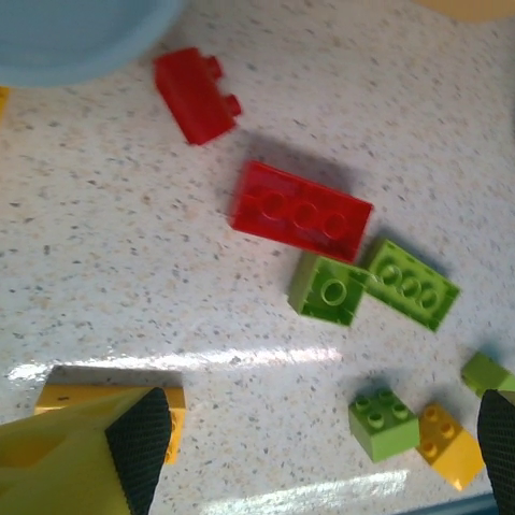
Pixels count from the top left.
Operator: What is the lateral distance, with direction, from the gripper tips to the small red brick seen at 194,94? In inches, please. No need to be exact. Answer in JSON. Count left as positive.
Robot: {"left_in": 2}
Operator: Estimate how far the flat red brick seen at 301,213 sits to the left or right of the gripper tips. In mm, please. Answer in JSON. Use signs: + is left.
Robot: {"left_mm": 11}
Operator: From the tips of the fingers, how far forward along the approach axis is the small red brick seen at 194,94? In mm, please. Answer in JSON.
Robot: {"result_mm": 90}
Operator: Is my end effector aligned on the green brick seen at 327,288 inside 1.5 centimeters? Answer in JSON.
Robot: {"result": false}
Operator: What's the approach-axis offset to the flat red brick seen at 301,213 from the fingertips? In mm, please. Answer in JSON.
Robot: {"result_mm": 117}
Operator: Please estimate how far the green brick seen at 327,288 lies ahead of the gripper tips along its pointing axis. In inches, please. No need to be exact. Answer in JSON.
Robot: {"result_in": 5}
